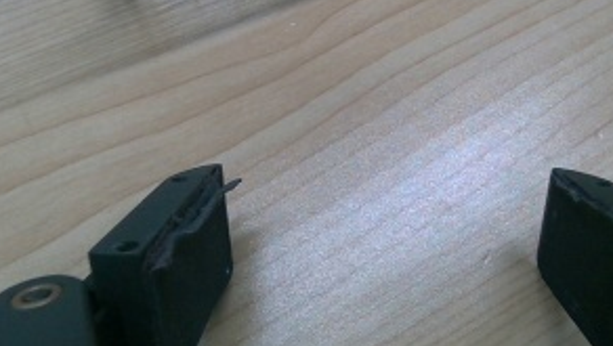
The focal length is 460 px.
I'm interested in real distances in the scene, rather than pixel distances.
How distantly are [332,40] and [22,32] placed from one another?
0.300ft

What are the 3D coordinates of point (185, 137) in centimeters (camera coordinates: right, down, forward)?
(-3.1, -0.9, 12.5)

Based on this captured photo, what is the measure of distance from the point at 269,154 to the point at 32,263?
6.0 centimetres

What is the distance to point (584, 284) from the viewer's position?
7.8 centimetres

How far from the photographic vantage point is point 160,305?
0.07m

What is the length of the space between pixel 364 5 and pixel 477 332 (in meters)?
0.10

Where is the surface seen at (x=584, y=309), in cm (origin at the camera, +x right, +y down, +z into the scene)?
(5.2, 2.5, 7.8)

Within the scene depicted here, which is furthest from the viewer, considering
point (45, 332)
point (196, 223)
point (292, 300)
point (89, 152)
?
point (89, 152)

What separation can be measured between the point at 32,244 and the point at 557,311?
0.405ft

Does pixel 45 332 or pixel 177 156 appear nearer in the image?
pixel 45 332

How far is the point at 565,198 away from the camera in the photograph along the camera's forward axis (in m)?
0.08

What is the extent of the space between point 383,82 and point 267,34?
0.04 m

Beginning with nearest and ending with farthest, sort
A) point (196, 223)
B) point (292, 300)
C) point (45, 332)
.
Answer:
point (45, 332) → point (196, 223) → point (292, 300)

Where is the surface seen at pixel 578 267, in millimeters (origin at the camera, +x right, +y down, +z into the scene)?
(51, 18, 80)

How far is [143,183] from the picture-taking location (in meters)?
0.12

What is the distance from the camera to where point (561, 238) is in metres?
0.08

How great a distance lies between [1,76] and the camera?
13.8cm

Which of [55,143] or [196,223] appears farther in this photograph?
[55,143]

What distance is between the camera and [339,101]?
12.8 cm

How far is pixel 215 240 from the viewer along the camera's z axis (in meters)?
0.09

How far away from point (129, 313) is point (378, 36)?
106mm

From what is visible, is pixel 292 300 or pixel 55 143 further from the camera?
pixel 55 143

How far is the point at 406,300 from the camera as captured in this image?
0.10m
